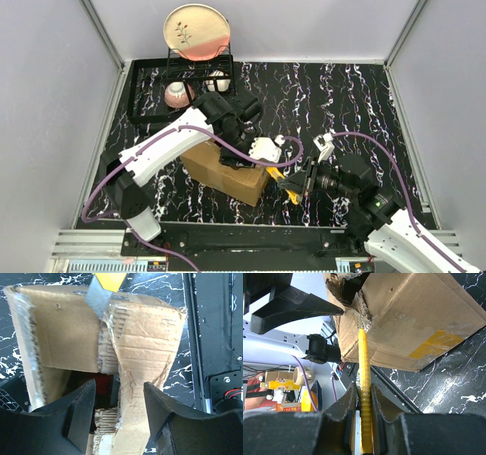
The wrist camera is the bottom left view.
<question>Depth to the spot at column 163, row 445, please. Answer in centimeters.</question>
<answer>8.7 centimeters.</answer>
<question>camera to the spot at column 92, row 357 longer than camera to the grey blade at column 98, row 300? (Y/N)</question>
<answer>Y.</answer>
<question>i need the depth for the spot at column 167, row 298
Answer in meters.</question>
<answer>0.277 meters.</answer>
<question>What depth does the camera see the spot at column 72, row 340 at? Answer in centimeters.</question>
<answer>13.8 centimeters.</answer>
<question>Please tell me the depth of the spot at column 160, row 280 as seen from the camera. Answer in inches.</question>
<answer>10.4 inches.</answer>
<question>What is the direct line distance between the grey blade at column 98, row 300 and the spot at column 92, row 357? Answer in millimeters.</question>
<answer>59 millimeters.</answer>
